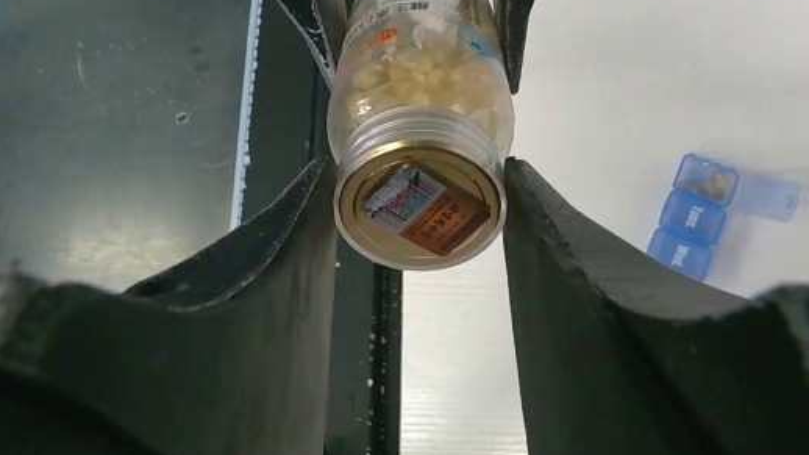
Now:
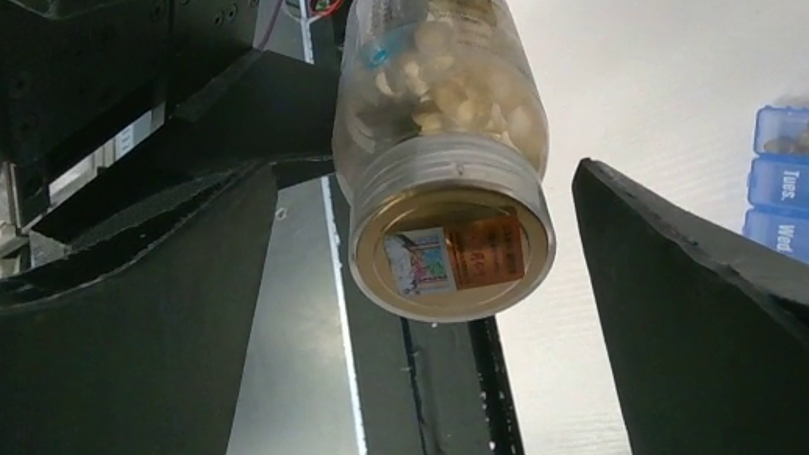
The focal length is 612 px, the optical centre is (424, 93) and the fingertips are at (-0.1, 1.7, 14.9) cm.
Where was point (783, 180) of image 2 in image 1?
[689, 212]
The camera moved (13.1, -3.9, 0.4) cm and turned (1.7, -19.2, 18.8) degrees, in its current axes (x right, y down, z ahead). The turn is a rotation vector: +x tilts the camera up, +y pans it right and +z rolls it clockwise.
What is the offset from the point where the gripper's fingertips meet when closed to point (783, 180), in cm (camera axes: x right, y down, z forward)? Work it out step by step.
In image 1: (689, 212)
Lens distortion: small
Without the rotation = (689, 212) rotated by (-1.7, 19.2, -18.8) degrees = (1023, 108)
Disparity in x = 1023 − 783 = 240 px
Pixels from centre = 1023 − 424 = 599 px
Depth = (focal length × move right − pixels from centre × move ahead) ÷ disparity = (612 × 13.1 − 599 × 0.4) ÷ 240 = (8017.2 − 239.6) ÷ 240 = 7777.6 ÷ 240 = 32.4 cm
Right of the camera ≈ 19.3 cm
Down from the camera ≈ 4.7 cm
Offset = (right, down, depth) − fingertips = (19.3, 4.7, 32.4) − (-0.1, 1.7, 14.9) = (19.4, 3.0, 17.5) cm
Would closing now pinch that exact spot? no
